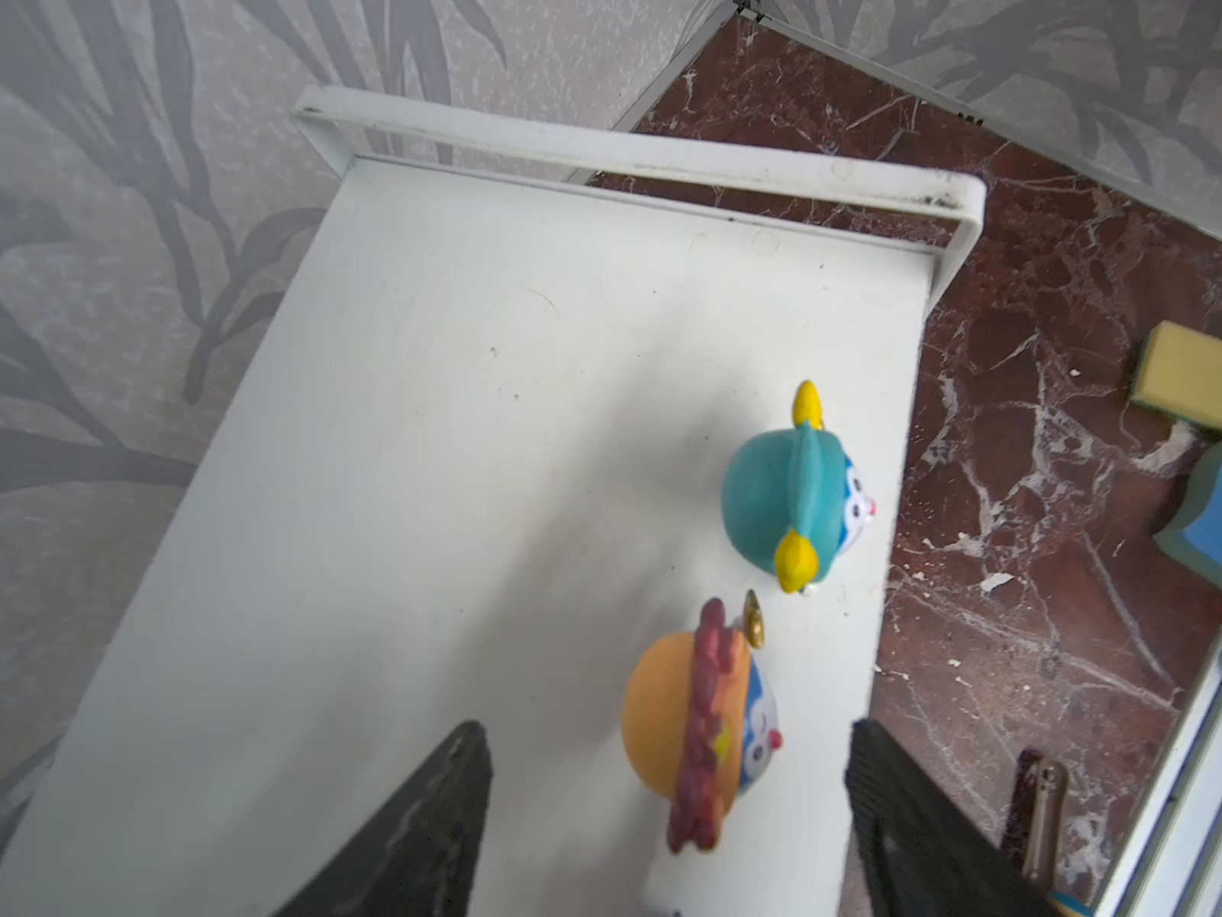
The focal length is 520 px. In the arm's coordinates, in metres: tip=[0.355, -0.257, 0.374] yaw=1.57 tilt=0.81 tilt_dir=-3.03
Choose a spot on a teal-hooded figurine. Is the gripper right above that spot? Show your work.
Teal-hooded figurine: pixel (796, 504)
Going straight down, the gripper lands at: (665, 753)
Offset right in the picture ≈ 0.024 m
Offset up in the picture ≈ 0.038 m
Picture right, in the arm's axes = (cos(yaw), sin(yaw)) = (cos(1.57), sin(1.57)) = (0.001, 1.000)
Picture up, in the arm's axes = (-sin(yaw), cos(yaw)) = (-1.000, 0.001)
Move = offset right × picture right + offset up × picture up = 0.024 × (0.001, 1.000) + 0.038 × (-1.000, 0.001) = (-0.038, 0.024) m
Goal = tip + move = (0.355, -0.257) + (-0.038, 0.024) = (0.317, -0.233) m
Length of the move = √((-0.038)² + 0.024²) = 0.045 m
Lined up (within 0.02 m)? 0.045 ≥ 0.02, so no
